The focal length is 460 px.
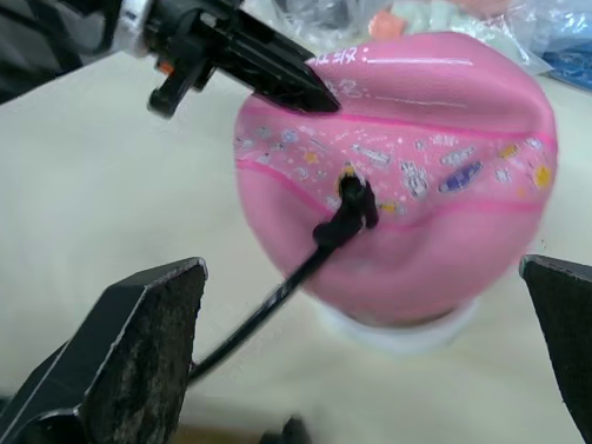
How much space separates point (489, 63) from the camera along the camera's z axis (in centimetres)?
22.0

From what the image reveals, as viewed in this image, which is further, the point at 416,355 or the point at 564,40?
the point at 564,40

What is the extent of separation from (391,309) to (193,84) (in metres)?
0.15

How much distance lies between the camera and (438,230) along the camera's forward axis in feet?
0.72

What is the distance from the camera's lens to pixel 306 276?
214 mm

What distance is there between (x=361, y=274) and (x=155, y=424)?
0.16m

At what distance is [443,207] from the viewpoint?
22.4 cm

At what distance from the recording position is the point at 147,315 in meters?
0.07

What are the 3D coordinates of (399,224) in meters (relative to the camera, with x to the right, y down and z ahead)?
(0.054, 0.001, 0.239)

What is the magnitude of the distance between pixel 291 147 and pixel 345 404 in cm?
14.3

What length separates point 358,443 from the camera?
225 millimetres

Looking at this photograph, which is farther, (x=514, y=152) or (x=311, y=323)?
(x=311, y=323)

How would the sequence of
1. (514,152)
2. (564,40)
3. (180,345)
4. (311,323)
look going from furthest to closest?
(564,40), (311,323), (514,152), (180,345)

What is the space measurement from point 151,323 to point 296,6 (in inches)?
25.67

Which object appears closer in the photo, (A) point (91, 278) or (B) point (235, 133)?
(B) point (235, 133)

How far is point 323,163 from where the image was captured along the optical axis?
257 mm

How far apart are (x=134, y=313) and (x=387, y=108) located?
0.20 m

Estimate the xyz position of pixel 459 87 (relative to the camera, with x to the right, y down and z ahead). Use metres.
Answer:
(0.080, -0.066, 0.223)

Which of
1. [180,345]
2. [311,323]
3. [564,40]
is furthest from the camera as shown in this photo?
[564,40]

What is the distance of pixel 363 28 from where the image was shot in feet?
1.98

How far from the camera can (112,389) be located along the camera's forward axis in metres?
0.06

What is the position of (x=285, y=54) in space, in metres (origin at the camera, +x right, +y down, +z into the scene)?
(-0.006, -0.089, 0.247)

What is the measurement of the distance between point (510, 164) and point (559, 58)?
0.35m
